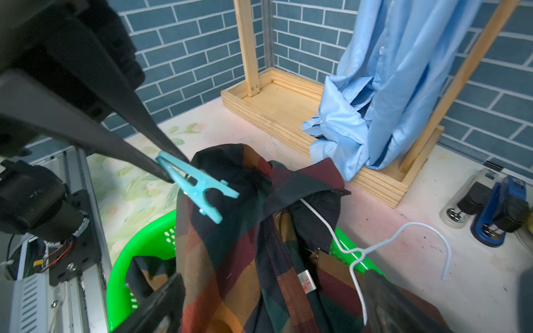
After a pan to centre the green basket located at (152, 242) that goes twice as far as needed, on which side of centre does the green basket located at (152, 242) end up, left or right?
right
Would a robot that believes the white tag located at (306, 280) is further left than the teal clothespin in this view be mistaken?
yes
Excluding the object nearer the right edge of the view, which one remains, the white tag located at (306, 280) or the teal clothespin?
the teal clothespin
A horizontal line sweeps down the photo from the top edge. Which of the white tag located at (306, 280) or the teal clothespin does it touch first?
the teal clothespin
In which direction, right or left, would the green basket located at (152, 242) travel across the frame if it were brought toward the middle?
right
If this photo were flipped upside down, would the white tag located at (306, 280) appear above the teal clothespin?
yes
